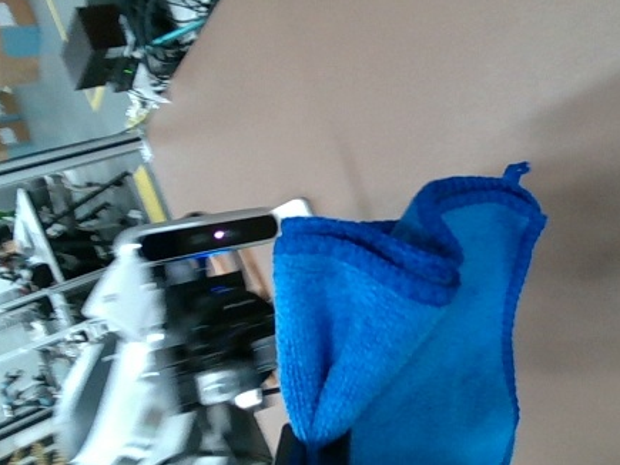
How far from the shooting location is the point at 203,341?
1.074 ft

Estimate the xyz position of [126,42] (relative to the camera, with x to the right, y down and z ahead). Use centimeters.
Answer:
(-32.0, -33.3, 100.2)

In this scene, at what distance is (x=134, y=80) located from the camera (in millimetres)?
1091

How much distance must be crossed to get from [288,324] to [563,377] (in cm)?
44.3

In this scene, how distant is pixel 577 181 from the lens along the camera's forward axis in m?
0.43

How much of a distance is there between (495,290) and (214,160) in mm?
866

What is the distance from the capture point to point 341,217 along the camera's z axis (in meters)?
0.72

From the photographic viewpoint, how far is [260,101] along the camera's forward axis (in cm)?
80.9

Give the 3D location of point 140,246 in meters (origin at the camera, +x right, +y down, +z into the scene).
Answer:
(-0.103, 0.009, 0.347)

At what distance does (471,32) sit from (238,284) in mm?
304

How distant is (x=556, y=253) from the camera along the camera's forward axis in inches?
18.46

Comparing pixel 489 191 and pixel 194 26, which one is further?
pixel 194 26

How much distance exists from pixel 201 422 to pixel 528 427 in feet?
1.24

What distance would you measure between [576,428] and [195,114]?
783 mm

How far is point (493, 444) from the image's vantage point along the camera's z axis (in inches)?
6.61

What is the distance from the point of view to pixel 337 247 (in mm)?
146

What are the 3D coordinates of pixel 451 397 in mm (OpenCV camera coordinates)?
(44, 51, 166)

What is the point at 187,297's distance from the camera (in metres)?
0.34

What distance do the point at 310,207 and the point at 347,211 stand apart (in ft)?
0.27

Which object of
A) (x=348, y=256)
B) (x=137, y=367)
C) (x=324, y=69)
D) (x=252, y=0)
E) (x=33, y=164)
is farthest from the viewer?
(x=33, y=164)

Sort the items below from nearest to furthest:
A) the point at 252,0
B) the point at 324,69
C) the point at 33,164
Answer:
the point at 324,69 < the point at 252,0 < the point at 33,164

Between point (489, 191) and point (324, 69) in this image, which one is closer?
point (489, 191)

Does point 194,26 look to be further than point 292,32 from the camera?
Yes
